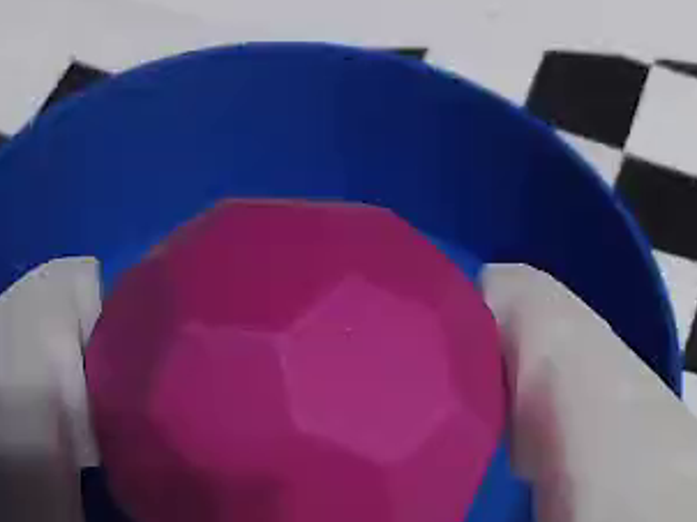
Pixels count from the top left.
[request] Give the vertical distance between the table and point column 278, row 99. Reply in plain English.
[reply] Relative to the table, the height of point column 278, row 99 is 27 millimeters.
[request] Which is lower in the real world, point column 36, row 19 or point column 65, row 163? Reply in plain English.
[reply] The one that's lower is point column 36, row 19.
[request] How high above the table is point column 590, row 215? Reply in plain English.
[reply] Relative to the table, the height of point column 590, row 215 is 33 millimeters.
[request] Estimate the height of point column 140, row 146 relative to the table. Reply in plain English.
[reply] Measured up from the table, point column 140, row 146 is at 24 millimeters.
